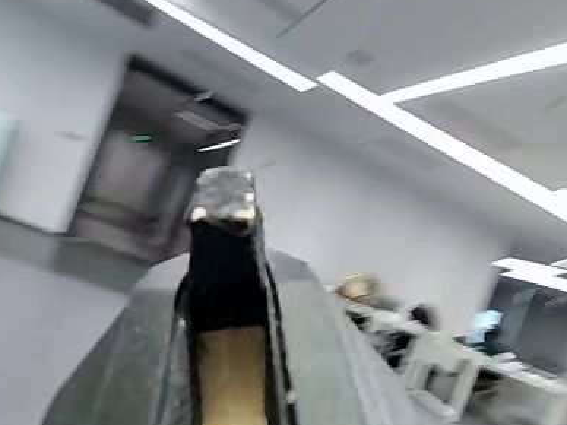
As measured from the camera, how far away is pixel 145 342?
63mm

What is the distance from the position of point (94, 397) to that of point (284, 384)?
2.5cm

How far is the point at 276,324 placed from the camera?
6.9 centimetres

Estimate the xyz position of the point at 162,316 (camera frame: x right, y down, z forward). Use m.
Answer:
(-0.019, 0.017, 0.069)

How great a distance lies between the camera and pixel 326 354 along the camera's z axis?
0.061 m

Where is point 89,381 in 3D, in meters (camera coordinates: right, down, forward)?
(-0.026, 0.023, 0.056)

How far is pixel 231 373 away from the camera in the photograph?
0.079 metres

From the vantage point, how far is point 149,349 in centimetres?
6.1

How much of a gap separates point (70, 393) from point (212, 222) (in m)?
0.033

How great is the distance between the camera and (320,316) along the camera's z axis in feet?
0.228

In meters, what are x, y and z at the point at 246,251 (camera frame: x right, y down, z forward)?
(-0.006, 0.007, 0.075)

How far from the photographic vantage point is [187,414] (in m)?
0.068

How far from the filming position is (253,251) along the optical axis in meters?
0.075

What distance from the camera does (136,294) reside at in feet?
0.244
